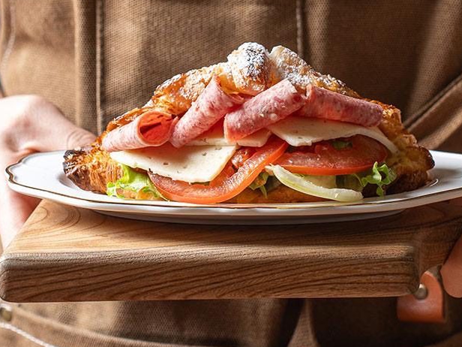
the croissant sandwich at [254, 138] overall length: 16.7 cm.
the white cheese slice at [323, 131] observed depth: 82.3 cm.
